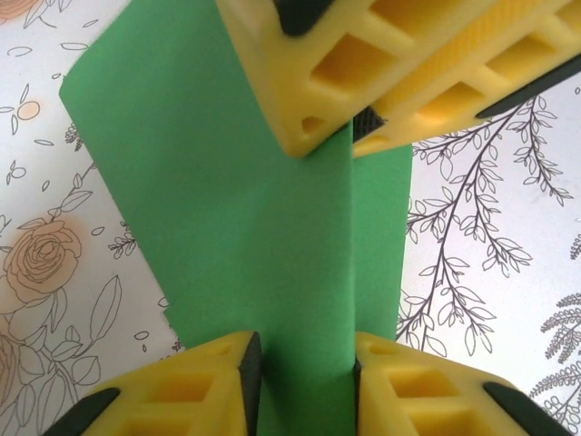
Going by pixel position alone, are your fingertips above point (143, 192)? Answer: No.
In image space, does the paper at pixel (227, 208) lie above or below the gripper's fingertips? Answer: Above.
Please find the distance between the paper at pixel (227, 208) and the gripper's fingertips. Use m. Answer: 0.045 meters.
